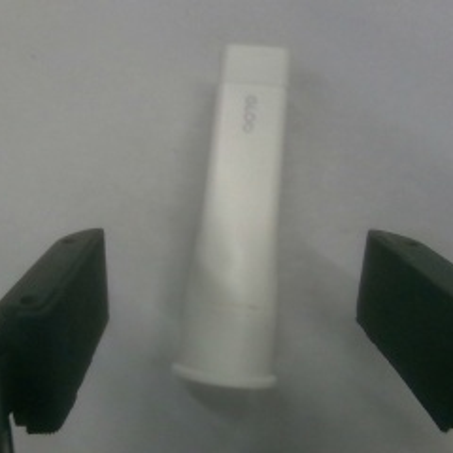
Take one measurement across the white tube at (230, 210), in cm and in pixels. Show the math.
True span ~ 8.8 cm
Edges: (223, 386), (238, 45)
Apparent span = sqrt((238 - 223)**2 + (386 - 45)**2) = 341 px
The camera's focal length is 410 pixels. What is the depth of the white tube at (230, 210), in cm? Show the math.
Depth = focal length * true span / apparent span = 410 * 8.8 / 341 = 10.6 cm
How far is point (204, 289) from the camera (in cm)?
10.1
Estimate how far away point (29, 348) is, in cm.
6.4
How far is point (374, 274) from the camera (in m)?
0.089
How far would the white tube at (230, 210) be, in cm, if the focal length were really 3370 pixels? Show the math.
Depth = focal length * true span / apparent span = 3370 * 8.8 / 341 = 87.0 cm
